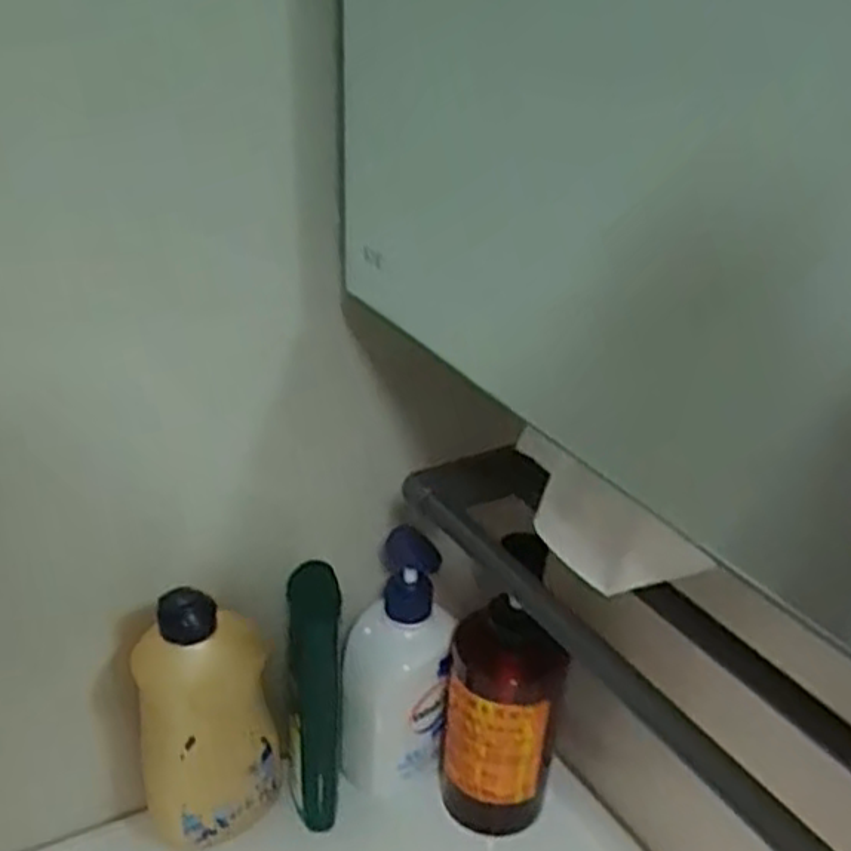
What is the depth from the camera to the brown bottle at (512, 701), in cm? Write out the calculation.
Opposite edges: (523, 533), (489, 834)
True span across the line of sight ≈ 19.1 cm
Span in the image = √((523 − 489)² + (834 − 533)²) = 303 px
Focal length ≈ 950 px
Depth = focal length × true span ÷ span in the image = 950 × 19.1 ÷ 303 = 59.9 cm
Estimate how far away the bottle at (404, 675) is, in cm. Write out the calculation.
Opposite edges: (413, 526), (378, 795)
True span across the line of sight ≈ 17.9 cm
Span in the image = √((413 − 378)² + (795 − 526)²) = 271 px
Depth = focal length × true span ÷ span in the image = 950 × 17.9 ÷ 271 = 62.7 cm
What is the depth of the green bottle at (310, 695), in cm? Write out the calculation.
Opposite edges: (314, 560), (314, 832)
True span across the line of sight ≈ 17.4 cm
Span in the image = 832 − 560 = 272 px
Depth = focal length × true span ÷ span in the image = 950 × 17.4 ÷ 272 = 60.8 cm
